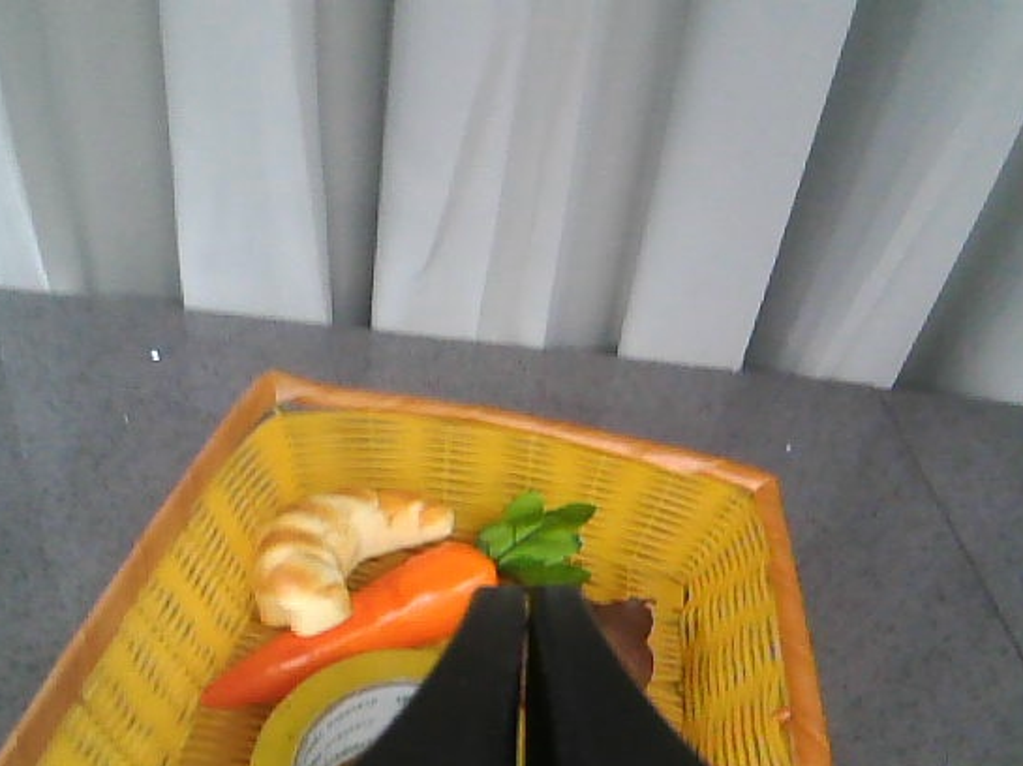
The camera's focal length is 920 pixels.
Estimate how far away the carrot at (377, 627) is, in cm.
40.7
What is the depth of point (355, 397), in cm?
49.3
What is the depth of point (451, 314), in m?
0.660
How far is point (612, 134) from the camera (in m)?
0.588
